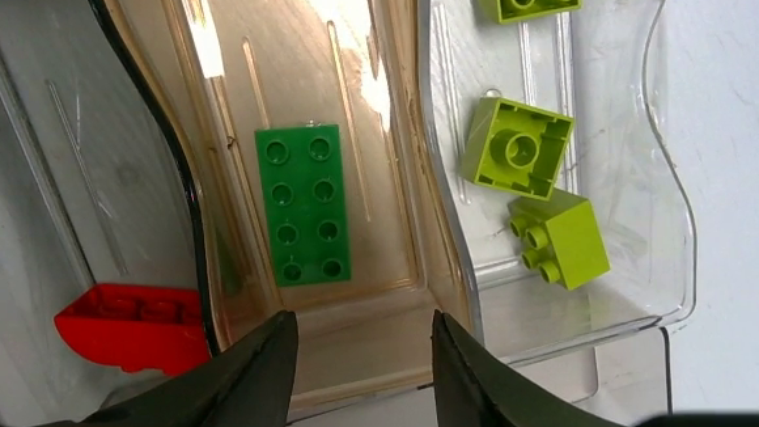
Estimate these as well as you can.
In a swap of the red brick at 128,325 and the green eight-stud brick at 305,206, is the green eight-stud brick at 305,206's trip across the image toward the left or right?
left

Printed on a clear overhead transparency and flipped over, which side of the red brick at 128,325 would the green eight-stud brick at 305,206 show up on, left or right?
left

